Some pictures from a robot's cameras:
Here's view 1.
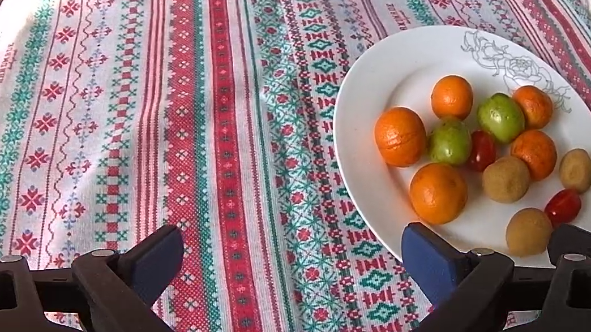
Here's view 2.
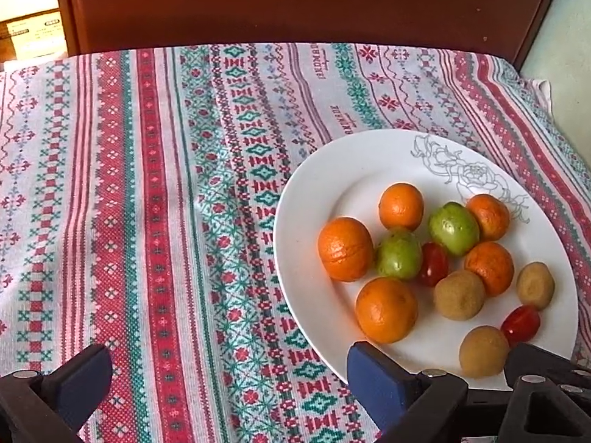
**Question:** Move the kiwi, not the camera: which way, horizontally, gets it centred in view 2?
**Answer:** left

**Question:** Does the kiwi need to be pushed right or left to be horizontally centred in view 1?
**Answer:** left

